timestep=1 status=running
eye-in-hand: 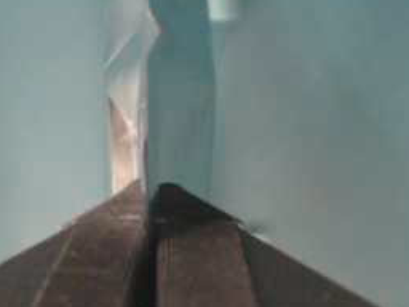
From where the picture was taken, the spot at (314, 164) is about 34.2 cm away.
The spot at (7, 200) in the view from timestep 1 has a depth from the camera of 36.1 cm.
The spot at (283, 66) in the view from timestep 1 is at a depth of 33.1 cm.
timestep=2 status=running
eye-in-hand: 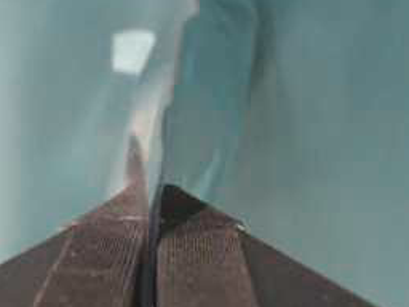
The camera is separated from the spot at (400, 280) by 33.3 cm.
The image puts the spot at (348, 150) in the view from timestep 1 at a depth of 33.9 cm.
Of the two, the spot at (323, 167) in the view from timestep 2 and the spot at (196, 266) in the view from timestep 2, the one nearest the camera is the spot at (196, 266) in the view from timestep 2.
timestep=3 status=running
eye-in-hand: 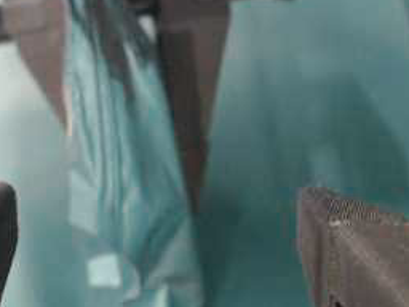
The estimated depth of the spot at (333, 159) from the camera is 44.4 cm.
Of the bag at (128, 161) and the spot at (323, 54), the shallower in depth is the bag at (128, 161).
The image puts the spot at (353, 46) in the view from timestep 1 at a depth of 32.6 cm.
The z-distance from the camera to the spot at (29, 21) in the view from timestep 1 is 33.7 cm.
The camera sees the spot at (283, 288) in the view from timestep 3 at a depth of 41.6 cm.
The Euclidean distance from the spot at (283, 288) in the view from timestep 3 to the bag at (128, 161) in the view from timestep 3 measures 15.7 cm.
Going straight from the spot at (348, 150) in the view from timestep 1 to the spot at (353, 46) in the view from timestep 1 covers 3.5 cm.
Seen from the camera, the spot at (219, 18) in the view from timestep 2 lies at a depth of 29.5 cm.
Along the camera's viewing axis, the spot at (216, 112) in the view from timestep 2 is 29.9 cm out.
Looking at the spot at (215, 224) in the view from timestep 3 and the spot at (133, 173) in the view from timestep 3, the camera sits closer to the spot at (133, 173) in the view from timestep 3.
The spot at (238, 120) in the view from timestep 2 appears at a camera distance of 30.7 cm.
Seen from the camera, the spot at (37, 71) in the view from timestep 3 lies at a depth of 36.9 cm.
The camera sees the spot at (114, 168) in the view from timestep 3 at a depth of 27.1 cm.
